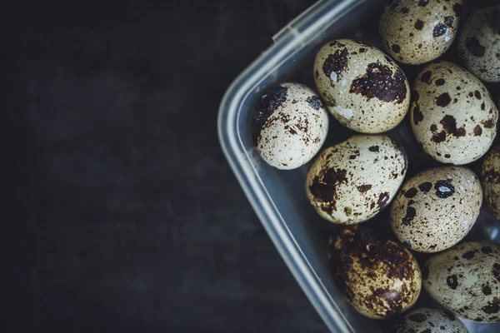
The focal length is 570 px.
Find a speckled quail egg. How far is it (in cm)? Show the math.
Location: (452, 114)
Edge pixels: (432, 63), (471, 161)
Span in the image = √((471 − 432)² + (161 − 63)²) = 105 px
True span ≈ 3.3 cm
Depth = focal length × true span ÷ span in the image = 570 × 3.3 ÷ 105 = 17.9 cm
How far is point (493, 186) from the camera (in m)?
0.186
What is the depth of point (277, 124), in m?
0.181
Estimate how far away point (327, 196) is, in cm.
18.4
